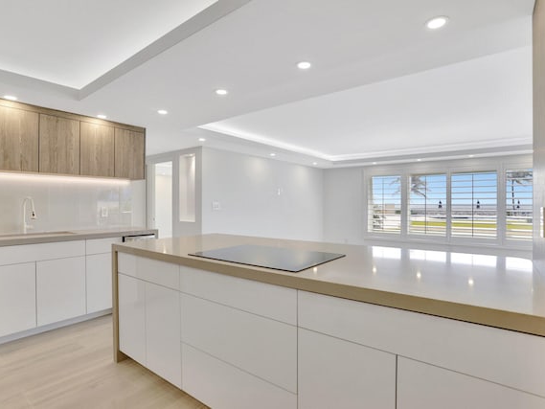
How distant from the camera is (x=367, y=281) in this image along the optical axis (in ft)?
3.77

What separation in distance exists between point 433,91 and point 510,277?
8.09 ft

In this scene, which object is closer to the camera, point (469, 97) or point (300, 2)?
point (300, 2)

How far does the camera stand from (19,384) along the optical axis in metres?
1.99

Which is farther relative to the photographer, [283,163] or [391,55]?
[283,163]

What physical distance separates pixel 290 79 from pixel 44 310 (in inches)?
118

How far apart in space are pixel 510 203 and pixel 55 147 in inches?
289

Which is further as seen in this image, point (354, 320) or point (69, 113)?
point (69, 113)

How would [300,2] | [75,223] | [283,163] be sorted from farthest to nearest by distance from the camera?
[283,163] → [75,223] → [300,2]

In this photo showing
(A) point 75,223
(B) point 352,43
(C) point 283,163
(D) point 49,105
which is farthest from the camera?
(C) point 283,163

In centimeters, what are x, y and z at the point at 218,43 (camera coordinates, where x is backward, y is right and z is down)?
(-175, -31, -94)

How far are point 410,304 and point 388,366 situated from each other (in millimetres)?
247

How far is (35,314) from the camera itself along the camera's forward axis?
2.70 m

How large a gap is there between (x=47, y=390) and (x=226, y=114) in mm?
2676

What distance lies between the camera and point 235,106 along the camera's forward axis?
9.65ft

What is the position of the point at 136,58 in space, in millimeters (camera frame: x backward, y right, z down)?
(-2047, -931, -997)

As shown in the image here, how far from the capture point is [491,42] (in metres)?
1.76

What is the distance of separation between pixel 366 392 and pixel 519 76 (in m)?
3.10

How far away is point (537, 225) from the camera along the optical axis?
1.30 metres

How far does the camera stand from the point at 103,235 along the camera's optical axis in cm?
315

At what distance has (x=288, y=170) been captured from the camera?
6.71m

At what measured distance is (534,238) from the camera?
1.40 m

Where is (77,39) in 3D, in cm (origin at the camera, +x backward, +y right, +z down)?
(-212, -138, -117)
